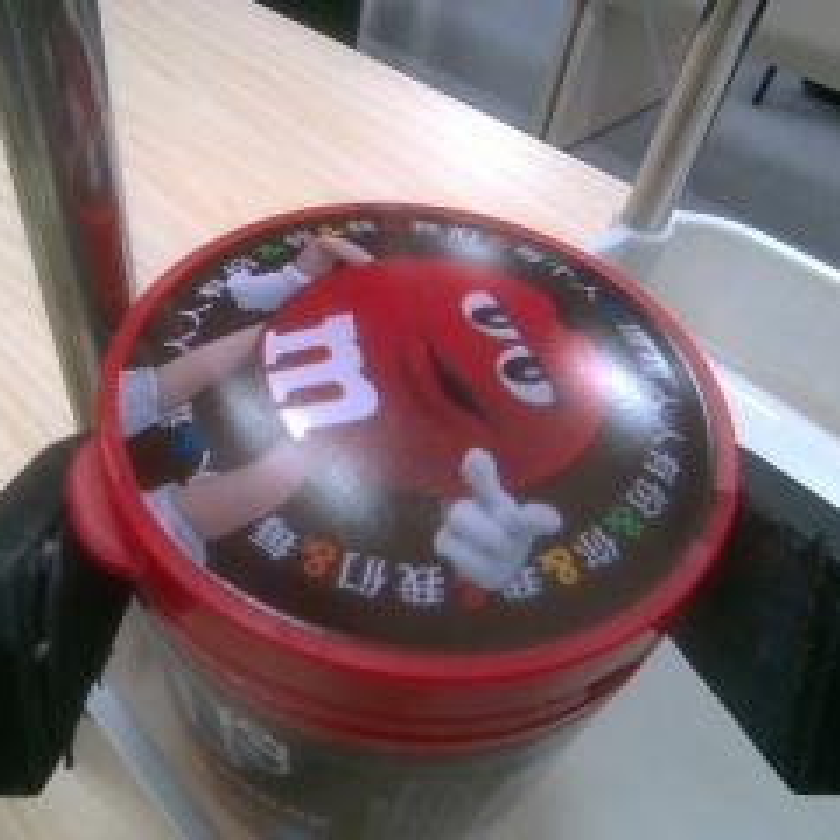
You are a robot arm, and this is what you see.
How much jaw opening does the red lid require?
Answer: 6.0 cm
